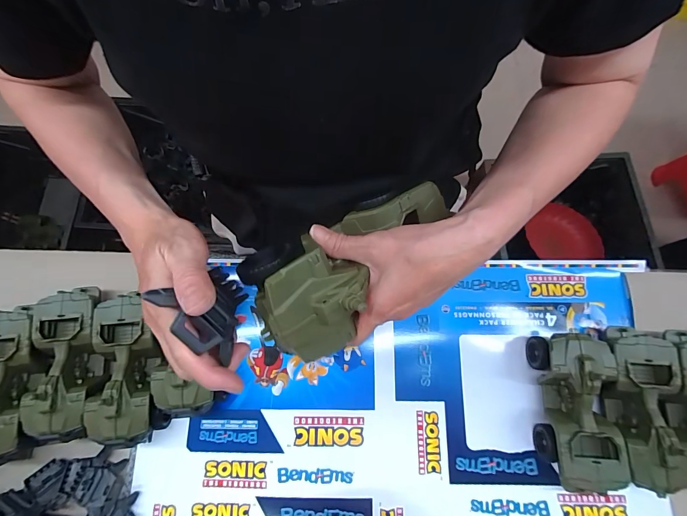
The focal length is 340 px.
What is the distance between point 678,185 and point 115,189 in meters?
1.728

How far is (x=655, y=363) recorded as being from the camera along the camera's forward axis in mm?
431

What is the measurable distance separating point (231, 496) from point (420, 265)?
16.91 inches

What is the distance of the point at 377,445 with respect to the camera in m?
0.465

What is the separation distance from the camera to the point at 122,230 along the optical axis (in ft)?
0.867

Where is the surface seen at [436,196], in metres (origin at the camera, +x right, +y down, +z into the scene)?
(0.078, -0.051, 0.285)

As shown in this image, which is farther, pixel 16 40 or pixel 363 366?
pixel 363 366

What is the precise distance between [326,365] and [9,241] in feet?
4.184

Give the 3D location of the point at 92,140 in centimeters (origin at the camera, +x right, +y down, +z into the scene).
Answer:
(-20.6, -9.7, 28.1)

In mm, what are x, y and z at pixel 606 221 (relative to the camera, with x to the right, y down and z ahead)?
(787, -108, 1021)

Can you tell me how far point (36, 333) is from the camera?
44.1 cm

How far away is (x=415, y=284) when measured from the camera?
23.7 centimetres

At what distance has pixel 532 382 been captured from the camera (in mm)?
489

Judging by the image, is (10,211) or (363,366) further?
(10,211)

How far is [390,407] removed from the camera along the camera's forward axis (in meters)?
0.479

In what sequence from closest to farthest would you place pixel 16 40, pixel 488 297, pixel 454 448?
pixel 16 40
pixel 454 448
pixel 488 297

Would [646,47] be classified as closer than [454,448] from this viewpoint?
Yes

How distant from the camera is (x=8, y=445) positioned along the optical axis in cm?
41.0

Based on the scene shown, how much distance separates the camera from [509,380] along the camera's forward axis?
20.34 inches

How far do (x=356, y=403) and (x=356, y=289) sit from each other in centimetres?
30.4

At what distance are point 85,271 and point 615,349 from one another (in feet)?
4.315

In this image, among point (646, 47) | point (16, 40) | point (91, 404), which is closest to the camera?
point (16, 40)

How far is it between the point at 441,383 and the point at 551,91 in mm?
376
